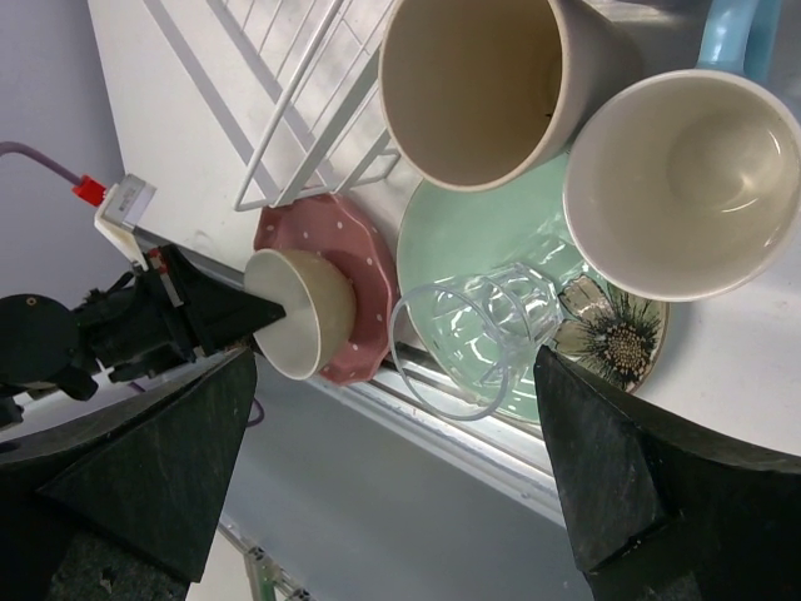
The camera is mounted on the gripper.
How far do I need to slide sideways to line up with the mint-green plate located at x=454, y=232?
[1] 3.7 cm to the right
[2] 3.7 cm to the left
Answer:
1
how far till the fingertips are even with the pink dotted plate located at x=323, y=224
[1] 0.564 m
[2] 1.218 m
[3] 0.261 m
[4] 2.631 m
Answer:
3
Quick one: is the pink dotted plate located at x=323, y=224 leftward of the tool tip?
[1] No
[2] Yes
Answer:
2
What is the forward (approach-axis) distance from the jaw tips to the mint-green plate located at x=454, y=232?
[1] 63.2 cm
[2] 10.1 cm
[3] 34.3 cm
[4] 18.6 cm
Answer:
4
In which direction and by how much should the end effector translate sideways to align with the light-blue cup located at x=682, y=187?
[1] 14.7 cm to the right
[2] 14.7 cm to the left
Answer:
1
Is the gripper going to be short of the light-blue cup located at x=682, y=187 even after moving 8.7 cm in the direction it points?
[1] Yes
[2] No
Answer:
1
